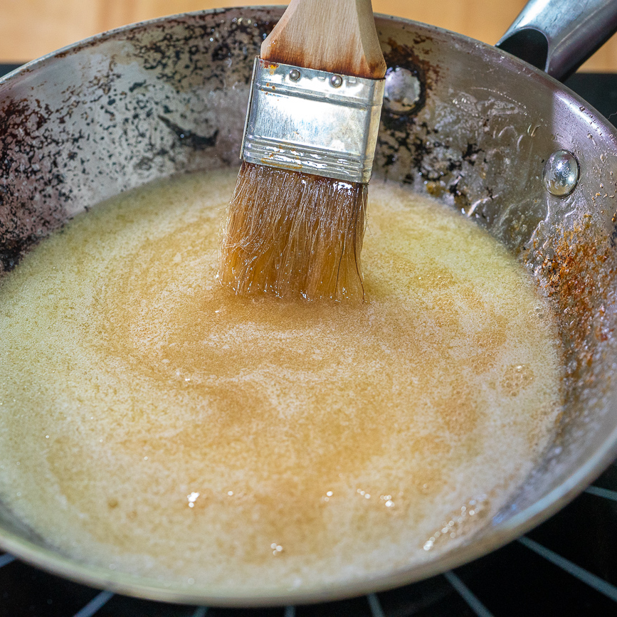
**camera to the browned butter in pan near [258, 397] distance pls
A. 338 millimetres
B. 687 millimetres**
A

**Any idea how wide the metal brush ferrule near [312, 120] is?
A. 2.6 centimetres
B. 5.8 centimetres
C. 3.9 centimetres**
C

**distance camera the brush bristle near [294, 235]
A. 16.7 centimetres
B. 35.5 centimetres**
B

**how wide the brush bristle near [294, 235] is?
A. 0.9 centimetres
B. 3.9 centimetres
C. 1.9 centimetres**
B

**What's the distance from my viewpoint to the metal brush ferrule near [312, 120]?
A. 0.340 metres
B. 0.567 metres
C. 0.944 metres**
A

